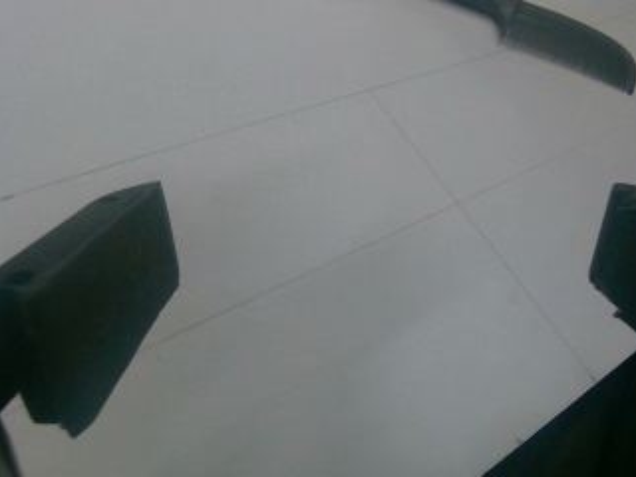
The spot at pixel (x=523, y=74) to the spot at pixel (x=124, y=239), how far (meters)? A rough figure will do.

Measured point to point, the spot at pixel (x=523, y=74) and the spot at pixel (x=124, y=239) are 0.30 m apart.

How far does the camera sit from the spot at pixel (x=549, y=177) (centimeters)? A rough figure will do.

Looking through the camera, the spot at pixel (x=549, y=177) is about 24 cm away.

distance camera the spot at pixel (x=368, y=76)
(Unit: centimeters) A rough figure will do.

In this image, the depth of the spot at pixel (x=368, y=76) is roughly 27 cm.

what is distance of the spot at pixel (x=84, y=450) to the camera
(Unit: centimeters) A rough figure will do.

Seen from the camera, the spot at pixel (x=84, y=450) lies at a depth of 16 cm.

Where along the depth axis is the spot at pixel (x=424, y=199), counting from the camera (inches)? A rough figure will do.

The estimated depth of the spot at pixel (x=424, y=199) from the camera is 9 in.

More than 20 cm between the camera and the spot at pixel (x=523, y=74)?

Yes

